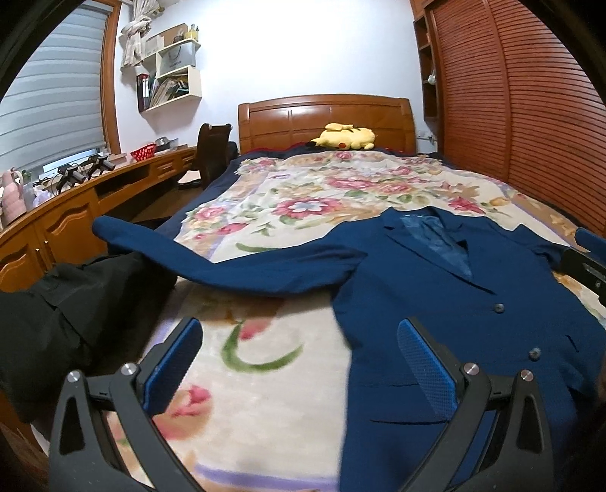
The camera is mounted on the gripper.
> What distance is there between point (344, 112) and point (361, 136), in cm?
Just about 31.6 cm.
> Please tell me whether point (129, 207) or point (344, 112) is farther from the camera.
My answer is point (344, 112).
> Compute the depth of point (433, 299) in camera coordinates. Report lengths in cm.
28.0 cm, roughly.
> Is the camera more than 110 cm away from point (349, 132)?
yes
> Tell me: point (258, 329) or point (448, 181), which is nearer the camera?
Should be point (258, 329).
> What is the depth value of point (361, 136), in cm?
147.8 cm.
